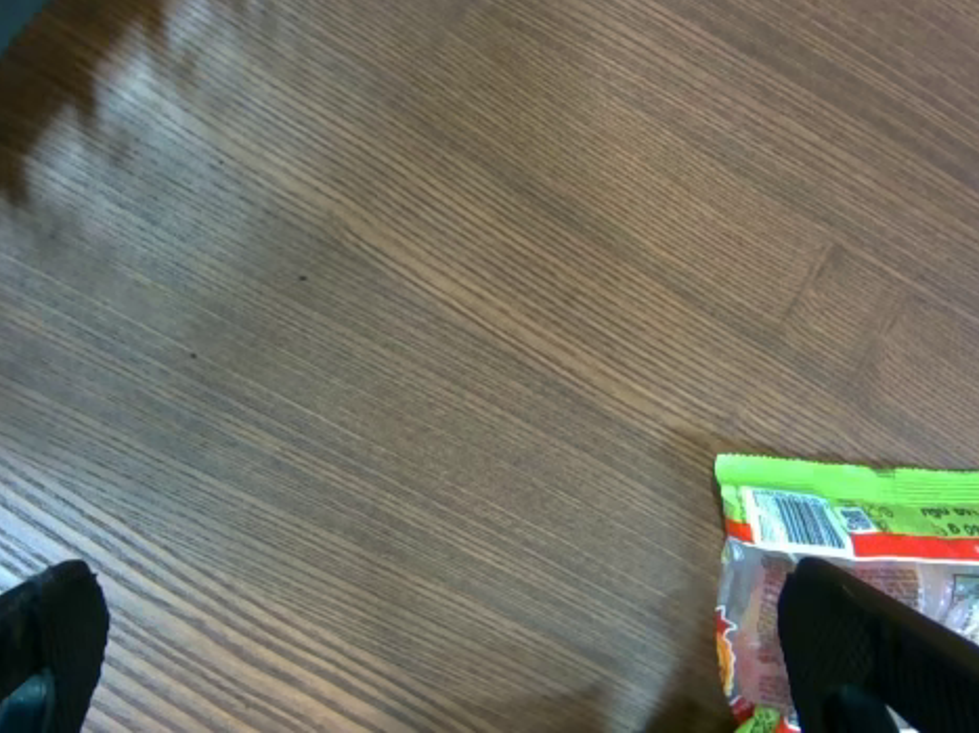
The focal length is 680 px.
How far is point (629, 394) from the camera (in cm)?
25.1
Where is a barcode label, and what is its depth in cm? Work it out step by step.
Location: (795, 524)
Opposite edges: (749, 517), (842, 527)
Size in the image = √((842 − 749)² + (527 − 517)²) = 94 px
Real size ≈ 3.6 cm
Distance = focal length × real size / size in the image = 680 × 3.6 / 94 = 26.0 cm
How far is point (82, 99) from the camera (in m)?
0.233
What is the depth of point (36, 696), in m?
0.082
